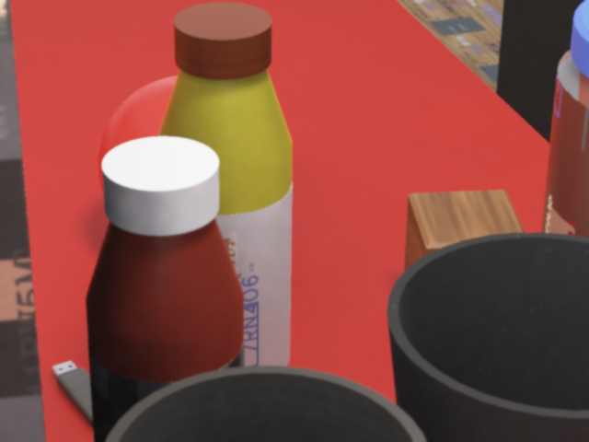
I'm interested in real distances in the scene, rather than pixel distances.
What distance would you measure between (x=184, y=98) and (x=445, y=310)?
0.351 ft

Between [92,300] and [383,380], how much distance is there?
6.46 inches

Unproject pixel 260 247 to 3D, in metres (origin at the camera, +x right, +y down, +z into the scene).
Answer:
(-0.011, 0.008, 0.501)

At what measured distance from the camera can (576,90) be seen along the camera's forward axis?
1.621ft

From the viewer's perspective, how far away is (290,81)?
774 millimetres

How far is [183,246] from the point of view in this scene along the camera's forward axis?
1.337ft

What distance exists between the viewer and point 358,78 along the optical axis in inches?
30.64

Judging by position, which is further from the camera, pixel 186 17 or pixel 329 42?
pixel 329 42

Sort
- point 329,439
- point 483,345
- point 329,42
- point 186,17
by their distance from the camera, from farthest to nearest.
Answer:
point 329,42 > point 186,17 > point 483,345 > point 329,439

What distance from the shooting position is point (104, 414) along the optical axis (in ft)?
1.42

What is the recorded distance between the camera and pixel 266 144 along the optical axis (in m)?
0.49

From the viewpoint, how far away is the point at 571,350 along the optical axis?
0.45m

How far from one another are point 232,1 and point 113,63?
10.2cm

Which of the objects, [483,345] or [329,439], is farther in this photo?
[483,345]

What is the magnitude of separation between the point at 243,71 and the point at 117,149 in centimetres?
7.3

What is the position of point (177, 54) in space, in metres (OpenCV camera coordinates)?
(-0.036, -0.050, 0.482)

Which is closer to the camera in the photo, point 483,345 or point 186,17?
point 483,345

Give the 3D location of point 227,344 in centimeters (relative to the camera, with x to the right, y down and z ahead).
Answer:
(-1.8, 3.3, 42.3)

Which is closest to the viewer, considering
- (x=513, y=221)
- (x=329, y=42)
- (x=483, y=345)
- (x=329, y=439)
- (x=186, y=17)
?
(x=329, y=439)

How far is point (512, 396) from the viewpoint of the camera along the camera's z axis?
18.20 inches

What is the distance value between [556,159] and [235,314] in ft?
0.47

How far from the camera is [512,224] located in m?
0.57

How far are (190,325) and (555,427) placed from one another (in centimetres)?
9.9
